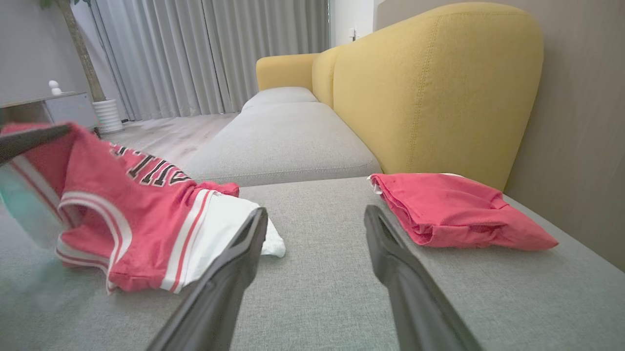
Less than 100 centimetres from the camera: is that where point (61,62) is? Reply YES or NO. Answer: NO
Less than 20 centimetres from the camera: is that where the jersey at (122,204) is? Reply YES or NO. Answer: NO
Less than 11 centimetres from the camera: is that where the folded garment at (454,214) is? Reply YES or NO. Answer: NO
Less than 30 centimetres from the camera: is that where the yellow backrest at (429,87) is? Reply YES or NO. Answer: NO
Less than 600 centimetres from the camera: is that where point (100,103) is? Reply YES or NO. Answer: YES
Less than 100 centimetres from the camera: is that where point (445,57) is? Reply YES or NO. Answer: YES
